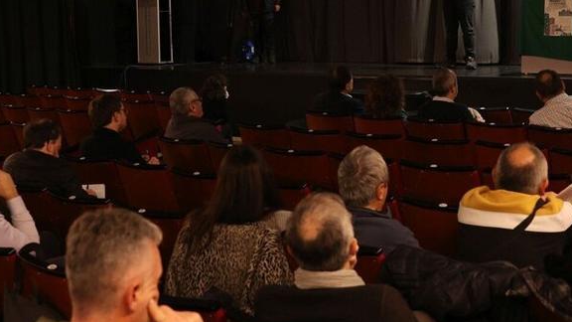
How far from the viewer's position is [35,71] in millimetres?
13136

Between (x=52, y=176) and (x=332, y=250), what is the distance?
2.63 m

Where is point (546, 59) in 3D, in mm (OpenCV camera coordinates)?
(2570, -1001, 9727)

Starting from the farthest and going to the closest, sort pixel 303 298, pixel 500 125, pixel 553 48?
pixel 553 48
pixel 500 125
pixel 303 298

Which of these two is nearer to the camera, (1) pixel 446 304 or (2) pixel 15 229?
(1) pixel 446 304

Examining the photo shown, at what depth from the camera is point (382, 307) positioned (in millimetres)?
2342

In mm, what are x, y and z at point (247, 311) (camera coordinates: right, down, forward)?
(-122, 478, 3013)

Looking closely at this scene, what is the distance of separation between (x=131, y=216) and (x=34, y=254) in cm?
135

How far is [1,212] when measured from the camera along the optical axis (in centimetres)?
398

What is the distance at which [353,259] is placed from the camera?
2.41m

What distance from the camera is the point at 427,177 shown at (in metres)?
4.81

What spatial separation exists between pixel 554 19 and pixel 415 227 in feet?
20.6

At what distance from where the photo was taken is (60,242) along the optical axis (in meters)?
4.16

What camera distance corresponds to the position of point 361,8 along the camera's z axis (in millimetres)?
13245

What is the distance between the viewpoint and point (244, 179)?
316cm

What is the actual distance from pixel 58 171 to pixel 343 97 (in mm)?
3228

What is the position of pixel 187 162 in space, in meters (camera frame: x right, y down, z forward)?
(-0.63, 0.01, 6.04)

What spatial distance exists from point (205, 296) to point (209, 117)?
4.87m

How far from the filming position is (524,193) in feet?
10.6

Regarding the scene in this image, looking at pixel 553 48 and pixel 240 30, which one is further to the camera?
pixel 240 30

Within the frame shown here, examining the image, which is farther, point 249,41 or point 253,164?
point 249,41

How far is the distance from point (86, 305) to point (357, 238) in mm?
1548

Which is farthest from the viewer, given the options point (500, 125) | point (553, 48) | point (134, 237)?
point (553, 48)
